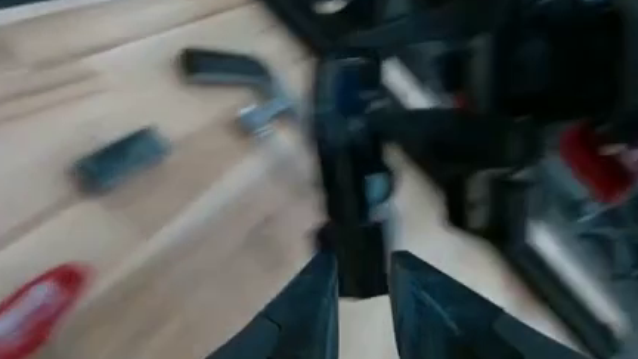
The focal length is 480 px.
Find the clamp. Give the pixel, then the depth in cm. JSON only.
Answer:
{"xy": [349, 200], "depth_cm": 14.8}

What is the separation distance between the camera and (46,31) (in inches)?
13.23

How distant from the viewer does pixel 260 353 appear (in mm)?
60

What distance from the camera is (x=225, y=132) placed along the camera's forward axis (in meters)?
0.403

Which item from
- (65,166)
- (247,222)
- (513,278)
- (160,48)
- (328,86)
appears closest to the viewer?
(328,86)

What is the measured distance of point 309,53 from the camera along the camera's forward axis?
577 millimetres

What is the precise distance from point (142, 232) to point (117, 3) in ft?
0.711

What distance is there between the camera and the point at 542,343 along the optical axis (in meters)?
0.064

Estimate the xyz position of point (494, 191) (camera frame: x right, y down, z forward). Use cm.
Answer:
(9.0, 0.6, 24.7)

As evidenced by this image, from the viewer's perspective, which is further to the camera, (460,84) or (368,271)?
(460,84)

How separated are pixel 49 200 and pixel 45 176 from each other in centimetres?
1.6

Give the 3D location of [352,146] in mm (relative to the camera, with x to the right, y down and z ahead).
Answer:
(10, -10, 149)

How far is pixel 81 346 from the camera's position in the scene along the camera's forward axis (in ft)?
0.792

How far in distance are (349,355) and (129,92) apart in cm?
25.8

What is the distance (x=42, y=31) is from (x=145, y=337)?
0.746 ft

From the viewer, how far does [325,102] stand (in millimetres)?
147

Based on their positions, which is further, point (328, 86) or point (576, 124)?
point (576, 124)

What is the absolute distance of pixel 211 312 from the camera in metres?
0.301
